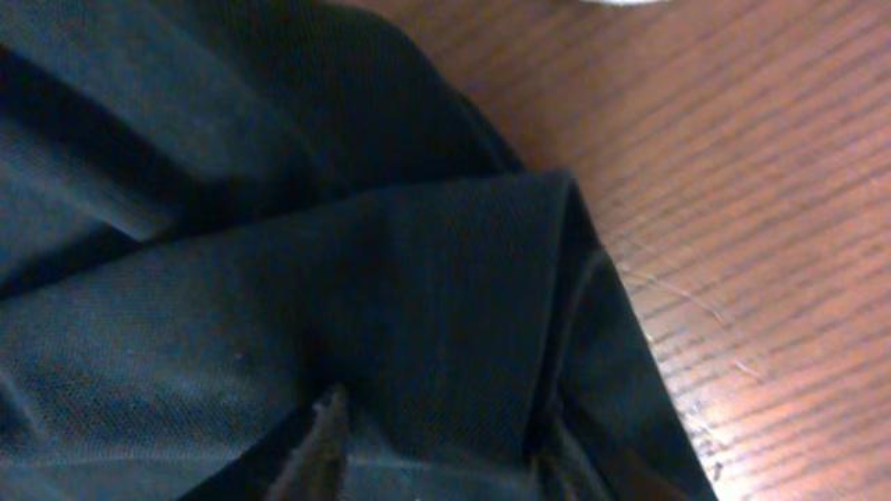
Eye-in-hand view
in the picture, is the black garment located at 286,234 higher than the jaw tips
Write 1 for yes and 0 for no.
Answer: 1.
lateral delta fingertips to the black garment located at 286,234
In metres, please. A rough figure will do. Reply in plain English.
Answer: The sideways correction needed to align the end effector with the black garment located at 286,234 is 0.03 metres left.
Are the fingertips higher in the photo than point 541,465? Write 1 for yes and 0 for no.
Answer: 1.
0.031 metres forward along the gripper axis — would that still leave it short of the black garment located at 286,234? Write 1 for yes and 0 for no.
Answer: 0
